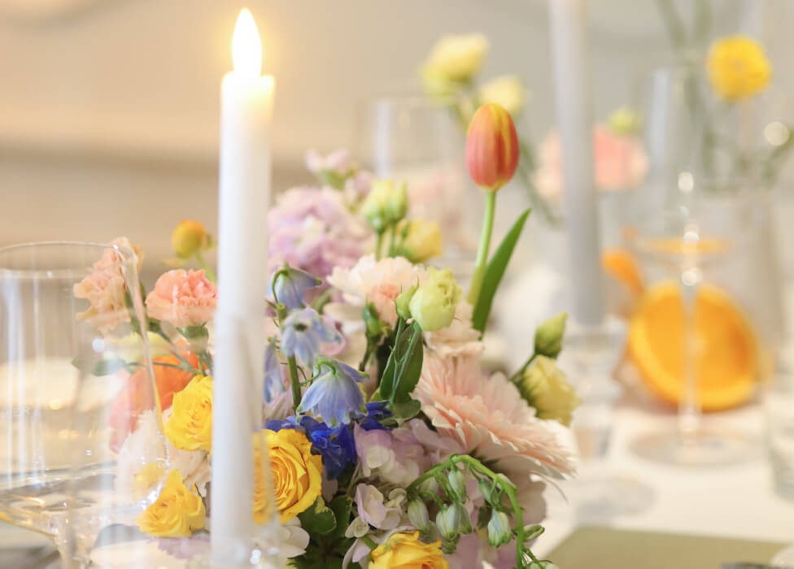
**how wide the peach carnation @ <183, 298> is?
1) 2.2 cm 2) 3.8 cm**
2

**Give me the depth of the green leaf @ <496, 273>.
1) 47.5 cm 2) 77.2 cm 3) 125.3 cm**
2

